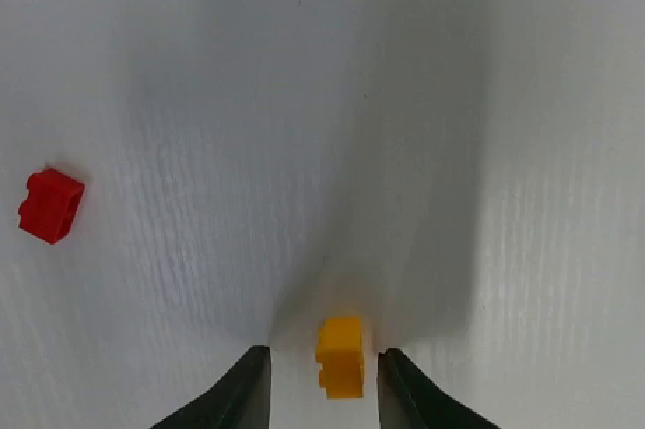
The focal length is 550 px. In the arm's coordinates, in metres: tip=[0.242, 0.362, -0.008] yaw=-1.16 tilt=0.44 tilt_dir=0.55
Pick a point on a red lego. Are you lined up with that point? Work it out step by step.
Red lego: pixel (51, 204)
Where the gripper would land: (323, 359)
Offset right in the picture: about -0.068 m
Offset up in the picture: about 0.043 m
Picture right, in the arm's axes = (cos(yaw), sin(yaw)) = (cos(-1.16), sin(-1.16)) = (0.399, -0.917)
Picture up, in the arm's axes = (-sin(yaw), cos(yaw)) = (0.917, 0.399)
Move = offset right * picture right + offset up * picture up = -0.068 * (0.399, -0.917) + 0.043 * (0.917, 0.399) = (0.012, 0.080) m
New position = tip + move = (0.242, 0.362) + (0.012, 0.080) = (0.254, 0.442) m
Length of the move = sqrt(0.012^2 + 0.080^2) = 0.081 m
Lined up (within 0.02 m)? 0.081 >= 0.02, so no
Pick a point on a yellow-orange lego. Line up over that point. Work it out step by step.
Yellow-orange lego: pixel (340, 354)
Where the gripper would land: (323, 359)
Offset right in the picture: about 0.006 m
Offset up in the picture: about 0.005 m
Picture right, in the arm's axes = (cos(yaw), sin(yaw)) = (cos(-1.16), sin(-1.16)) = (0.399, -0.917)
Picture up, in the arm's axes = (-sin(yaw), cos(yaw)) = (0.917, 0.399)
Move = offset right * picture right + offset up * picture up = 0.006 * (0.399, -0.917) + 0.005 * (0.917, 0.399) = (0.007, -0.004) m
New position = tip + move = (0.242, 0.362) + (0.007, -0.004) = (0.249, 0.358) m
Length of the move = sqrt(0.007^2 + (-0.004)^2) = 0.008 m
Lined up before moving (within 0.02 m)? 0.008 < 0.02, so yes
